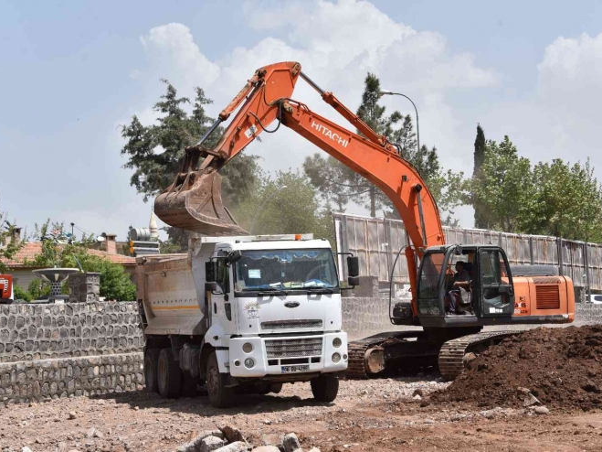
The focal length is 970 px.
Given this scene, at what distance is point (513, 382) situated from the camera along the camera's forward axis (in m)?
14.9

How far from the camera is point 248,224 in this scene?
237 ft

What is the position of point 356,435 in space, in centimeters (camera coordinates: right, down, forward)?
(68, 254, 1181)

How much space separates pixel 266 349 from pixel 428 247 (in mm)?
6148

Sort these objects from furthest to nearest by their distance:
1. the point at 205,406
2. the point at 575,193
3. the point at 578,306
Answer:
the point at 575,193, the point at 578,306, the point at 205,406

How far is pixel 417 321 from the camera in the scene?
20055 mm

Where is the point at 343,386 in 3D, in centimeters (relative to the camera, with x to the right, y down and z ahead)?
(81, 302, 1826)

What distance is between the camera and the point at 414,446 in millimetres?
10668

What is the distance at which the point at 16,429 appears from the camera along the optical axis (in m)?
14.1

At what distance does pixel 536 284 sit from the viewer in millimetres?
19797

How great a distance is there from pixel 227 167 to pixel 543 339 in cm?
4522

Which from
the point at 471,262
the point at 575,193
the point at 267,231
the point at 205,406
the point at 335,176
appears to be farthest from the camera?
the point at 267,231

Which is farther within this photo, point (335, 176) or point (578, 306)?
point (335, 176)

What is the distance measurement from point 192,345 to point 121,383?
3595mm

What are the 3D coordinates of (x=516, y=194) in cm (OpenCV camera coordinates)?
(1227, -179, 5521)

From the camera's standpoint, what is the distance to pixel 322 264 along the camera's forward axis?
15038 mm

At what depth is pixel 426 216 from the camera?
2054cm

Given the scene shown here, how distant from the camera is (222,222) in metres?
16.5

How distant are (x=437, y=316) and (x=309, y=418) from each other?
19.3 ft

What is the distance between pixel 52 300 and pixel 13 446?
42.9 ft

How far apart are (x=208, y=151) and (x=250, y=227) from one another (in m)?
52.0

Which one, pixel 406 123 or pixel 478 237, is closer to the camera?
pixel 478 237

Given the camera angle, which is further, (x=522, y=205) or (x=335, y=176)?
(x=335, y=176)
